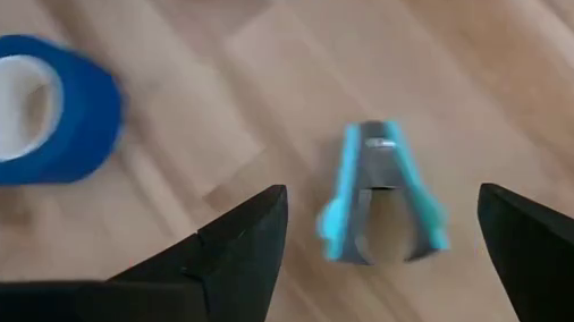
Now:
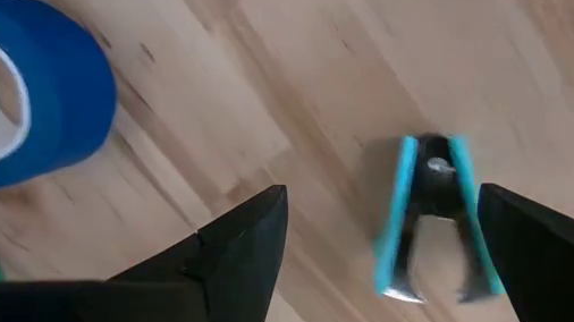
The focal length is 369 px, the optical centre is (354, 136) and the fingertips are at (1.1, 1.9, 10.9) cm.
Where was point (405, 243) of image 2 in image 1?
[354, 213]
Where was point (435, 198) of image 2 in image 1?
[377, 170]
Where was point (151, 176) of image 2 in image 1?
[141, 187]
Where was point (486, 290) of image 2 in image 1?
[427, 248]
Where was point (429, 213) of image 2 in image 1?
[374, 184]
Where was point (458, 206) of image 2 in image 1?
[400, 176]
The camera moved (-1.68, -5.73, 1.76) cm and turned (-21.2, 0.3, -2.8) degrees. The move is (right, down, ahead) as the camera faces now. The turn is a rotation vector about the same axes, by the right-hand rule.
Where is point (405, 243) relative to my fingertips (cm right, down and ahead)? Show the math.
Match in image 1: (354, 213)
Lens distortion: small
With the camera's turn undone = (354, 213) rotated by (21.2, -0.3, 2.8) degrees = (352, 75)
Disparity in y = 75 - 243 = -168 px
Pixels from centre = 75 - 136 = -61 px
Depth = (focal length * move down - pixels from centre * move ahead) / disparity = (369 * (-5.73) - (-61) * 1.76) / (-168) = (-2114.37 - (-107.36)) / (-168) = -2007.01 / (-168) = 11.9 cm
Right of the camera = (x - centre x) * depth / focal length = (405 - 354) * 11.9 / 369 = 1.6 cm
Down from the camera = (y - centre y) * depth / focal length = (243 - 136) * 11.9 / 369 = 3.5 cm
From the fingertips = (right, down, depth) - fingertips = (1.6, 3.5, 11.9) - (1.1, 1.9, 10.9) = (0.5, 1.6, 1.0) cm
If I closed now, would that point be between the fingertips? no
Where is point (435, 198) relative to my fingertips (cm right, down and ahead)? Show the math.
Match in image 1: (377, 170)
Lens distortion: small
With the camera's turn undone = (377, 170) rotated by (21.2, -0.3, 2.8) degrees = (378, 32)
Disparity in y = 32 - 198 = -166 px
Pixels from centre = 32 - 136 = -104 px
Depth = (focal length * move down - pixels from centre * move ahead) / disparity = (369 * (-5.73) - (-104) * 1.76) / (-166) = (-2114.37 - (-183.04)) / (-166) = -1931.33 / (-166) = 11.6 cm
Right of the camera = (x - centre x) * depth / focal length = (435 - 354) * 11.6 / 369 = 2.5 cm
Down from the camera = (y - centre y) * depth / focal length = (198 - 136) * 11.6 / 369 = 1.9 cm
From the fingertips = (right, down, depth) - fingertips = (2.5, 1.9, 11.6) - (1.1, 1.9, 10.9) = (1.4, 0.0, 0.7) cm
If I closed now, would that point be between the fingertips? maybe
